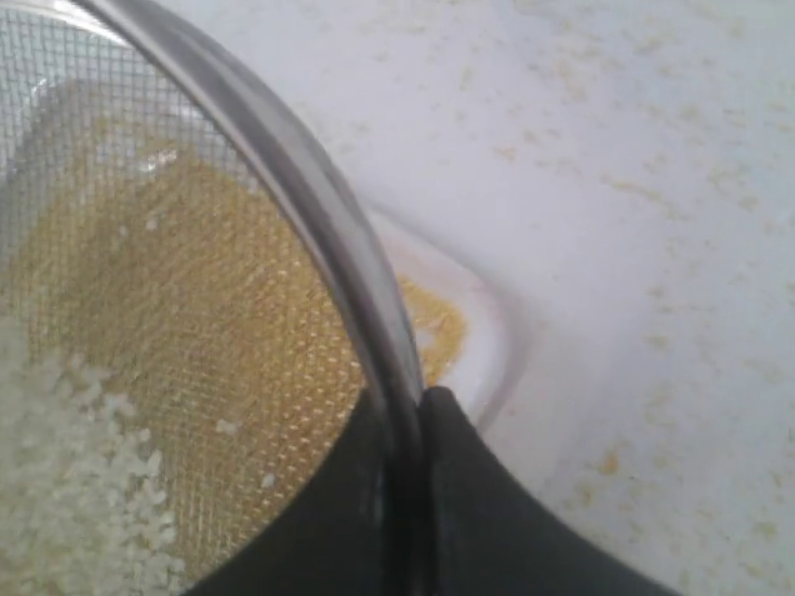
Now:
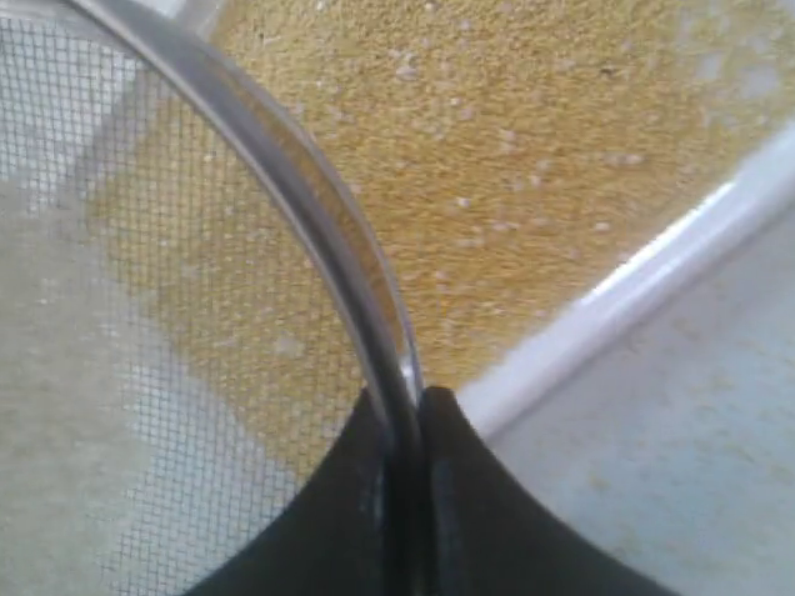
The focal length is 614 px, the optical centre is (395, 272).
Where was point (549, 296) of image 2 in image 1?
hidden
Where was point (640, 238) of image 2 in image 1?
hidden
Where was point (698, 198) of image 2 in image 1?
hidden
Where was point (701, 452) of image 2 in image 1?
out of view
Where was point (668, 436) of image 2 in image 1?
out of view
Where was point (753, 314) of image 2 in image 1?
hidden
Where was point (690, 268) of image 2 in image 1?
hidden
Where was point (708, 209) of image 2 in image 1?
hidden
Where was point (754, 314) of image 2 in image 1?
hidden
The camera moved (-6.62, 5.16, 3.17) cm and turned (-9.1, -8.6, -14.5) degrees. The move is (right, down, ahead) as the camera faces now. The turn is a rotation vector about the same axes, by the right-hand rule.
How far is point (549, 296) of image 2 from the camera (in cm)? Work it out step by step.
Match in image 1: hidden, so can't triangulate
Depth ≈ 20.1 cm
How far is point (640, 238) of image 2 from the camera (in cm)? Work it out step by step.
Match in image 1: hidden, so can't triangulate
Depth ≈ 19.1 cm
